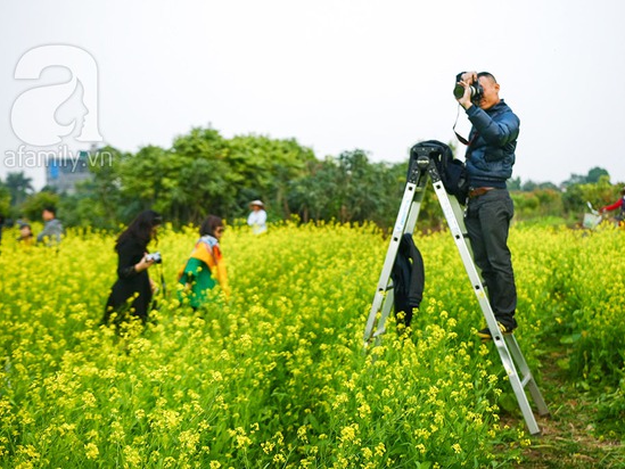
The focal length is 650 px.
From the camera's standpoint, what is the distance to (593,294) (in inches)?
249

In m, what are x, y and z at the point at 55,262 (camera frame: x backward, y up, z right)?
(-8.52, -0.36, -3.35)

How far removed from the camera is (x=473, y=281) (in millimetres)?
4340

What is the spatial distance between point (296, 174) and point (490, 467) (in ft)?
52.5

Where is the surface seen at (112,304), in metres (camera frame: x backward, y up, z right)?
(-6.26, -0.67, -1.92)

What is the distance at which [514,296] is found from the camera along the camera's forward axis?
4.56 metres

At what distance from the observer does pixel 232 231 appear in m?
15.1

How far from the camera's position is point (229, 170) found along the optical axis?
18.7 meters

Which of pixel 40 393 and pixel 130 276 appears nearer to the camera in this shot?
pixel 40 393

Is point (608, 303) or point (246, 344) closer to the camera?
point (246, 344)

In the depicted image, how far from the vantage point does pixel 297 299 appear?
20.1 ft

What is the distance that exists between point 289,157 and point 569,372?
15.8 m

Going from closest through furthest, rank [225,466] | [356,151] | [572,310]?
[225,466], [572,310], [356,151]

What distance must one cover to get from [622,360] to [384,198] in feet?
35.8

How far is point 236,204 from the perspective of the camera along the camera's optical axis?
726 inches

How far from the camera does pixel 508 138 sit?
430cm

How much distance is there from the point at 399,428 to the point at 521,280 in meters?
3.44

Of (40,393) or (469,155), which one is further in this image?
(469,155)

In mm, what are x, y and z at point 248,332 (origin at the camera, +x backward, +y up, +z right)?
(-4615, -697, -452)

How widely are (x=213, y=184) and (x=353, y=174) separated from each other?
395cm

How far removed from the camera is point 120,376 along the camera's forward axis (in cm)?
353

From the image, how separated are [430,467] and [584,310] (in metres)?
3.08

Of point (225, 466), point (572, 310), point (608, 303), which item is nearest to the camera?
point (225, 466)
